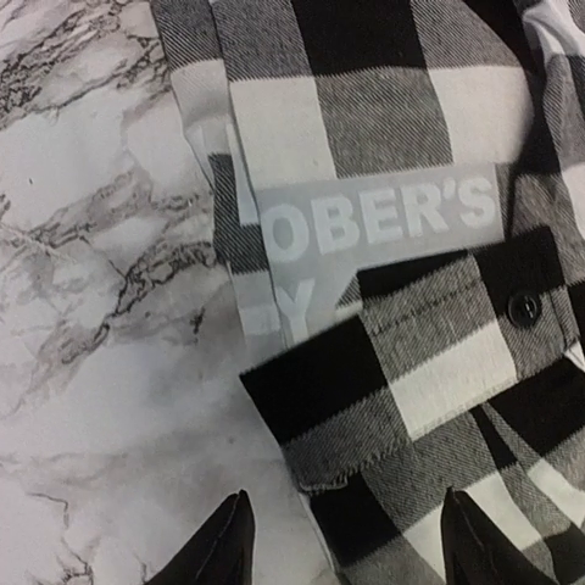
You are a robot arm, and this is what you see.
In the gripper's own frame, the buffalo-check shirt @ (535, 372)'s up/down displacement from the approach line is 1.5 cm up.
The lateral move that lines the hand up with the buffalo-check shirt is 6.1 cm right.
